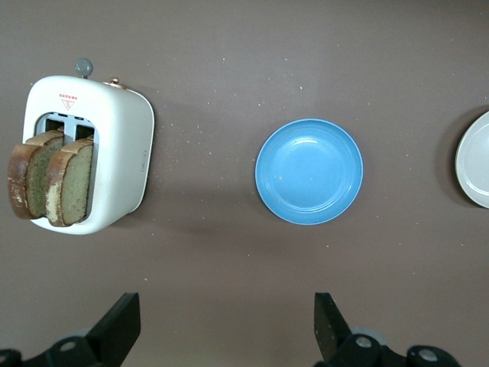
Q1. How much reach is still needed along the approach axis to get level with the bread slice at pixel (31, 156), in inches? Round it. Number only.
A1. 7

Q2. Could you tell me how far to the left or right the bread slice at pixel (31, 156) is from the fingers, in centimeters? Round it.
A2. left by 24

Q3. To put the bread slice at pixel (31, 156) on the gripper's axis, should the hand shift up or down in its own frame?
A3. up

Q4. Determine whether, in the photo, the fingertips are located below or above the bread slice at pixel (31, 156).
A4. below

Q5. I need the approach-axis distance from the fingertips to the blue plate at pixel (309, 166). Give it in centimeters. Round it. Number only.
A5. 41

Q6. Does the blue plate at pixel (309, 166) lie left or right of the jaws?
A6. right

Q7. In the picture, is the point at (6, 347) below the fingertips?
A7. yes

